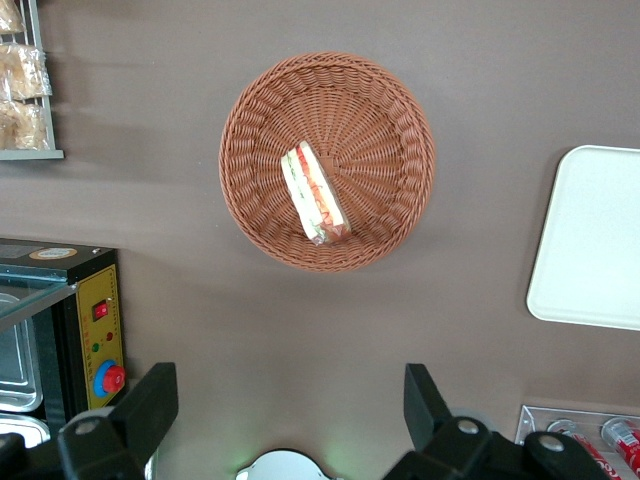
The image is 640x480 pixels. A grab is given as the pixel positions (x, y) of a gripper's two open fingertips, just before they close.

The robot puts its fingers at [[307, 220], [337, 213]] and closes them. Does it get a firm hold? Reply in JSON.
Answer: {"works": false, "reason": "too_narrow"}

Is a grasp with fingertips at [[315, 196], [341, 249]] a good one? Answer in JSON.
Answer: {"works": false, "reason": "slips"}

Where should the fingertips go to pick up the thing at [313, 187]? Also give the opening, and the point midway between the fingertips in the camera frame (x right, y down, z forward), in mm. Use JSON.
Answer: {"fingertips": [[295, 227], [348, 198]], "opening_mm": 79, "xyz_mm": [-2, -41, 502]}

